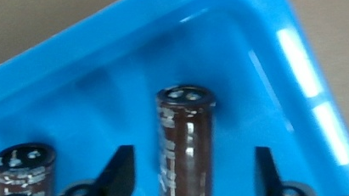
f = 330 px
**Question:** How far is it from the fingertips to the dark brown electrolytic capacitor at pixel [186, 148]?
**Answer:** 0.014 meters

